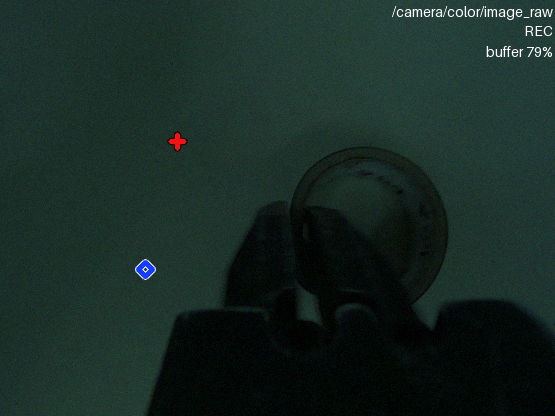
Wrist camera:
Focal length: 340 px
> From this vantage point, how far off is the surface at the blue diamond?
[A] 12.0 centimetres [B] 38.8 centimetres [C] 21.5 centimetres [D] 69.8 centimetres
[A] 12.0 centimetres
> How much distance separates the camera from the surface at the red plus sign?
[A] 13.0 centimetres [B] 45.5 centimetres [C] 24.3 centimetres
[A] 13.0 centimetres
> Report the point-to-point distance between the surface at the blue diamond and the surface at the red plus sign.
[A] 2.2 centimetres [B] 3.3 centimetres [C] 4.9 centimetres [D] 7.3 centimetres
[C] 4.9 centimetres
